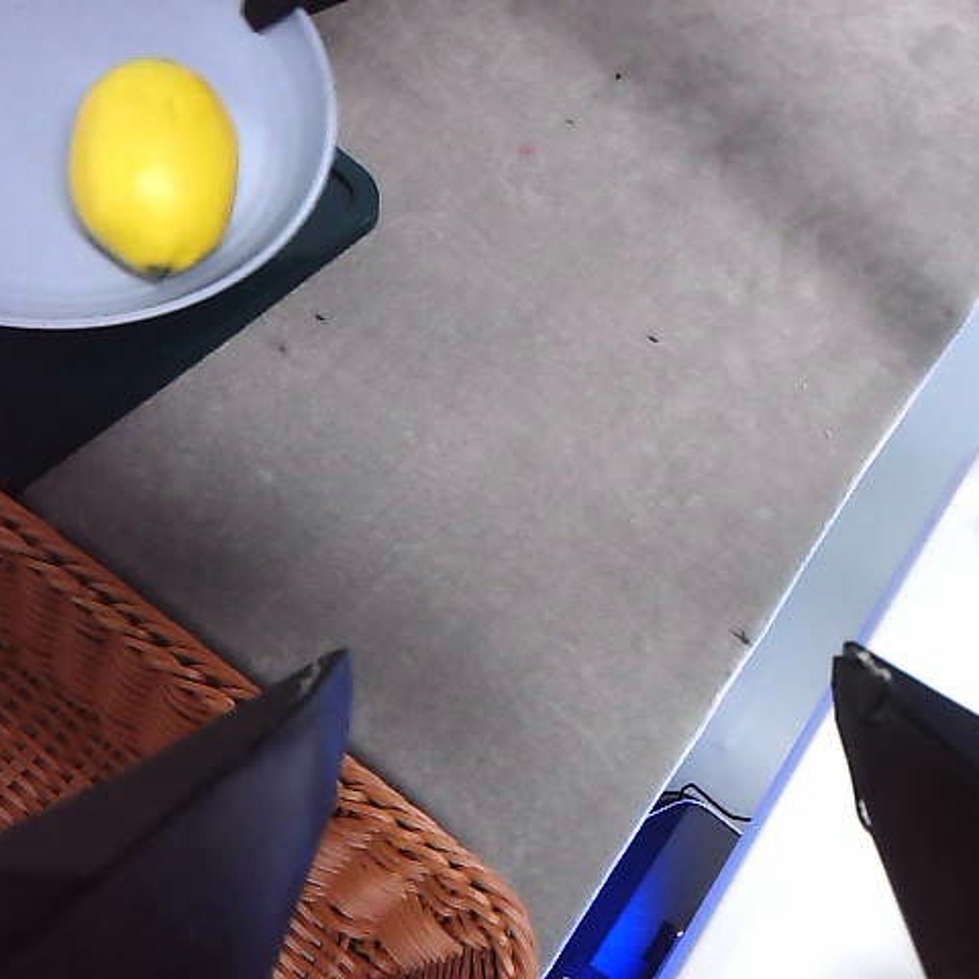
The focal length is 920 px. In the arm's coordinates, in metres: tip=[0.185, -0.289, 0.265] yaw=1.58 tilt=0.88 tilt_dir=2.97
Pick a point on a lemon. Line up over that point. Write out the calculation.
Lemon: pixel (153, 135)
Going straight down, the gripper lands at: (473, 860)
Offset right in the picture ≈ -0.149 m
Offset up in the picture ≈ 0.270 m
Picture right, in the arm's axes = (cos(yaw), sin(yaw)) = (cos(1.58), sin(1.58)) = (-0.009, 1.000)
Picture up, in the arm's axes = (-sin(yaw), cos(yaw)) = (-1.000, -0.009)
Move = offset right × picture right + offset up × picture up = -0.149 × (-0.009, 1.000) + 0.270 × (-1.000, -0.009) = (-0.269, -0.151) m
New position = tip + move = (0.185, -0.289) + (-0.269, -0.151) = (-0.084, -0.440) m
Length of the move = √((-0.269)² + (-0.151)²) = 0.308 m
Already lined up (within 0.02 m)? 0.308 ≥ 0.02, so no
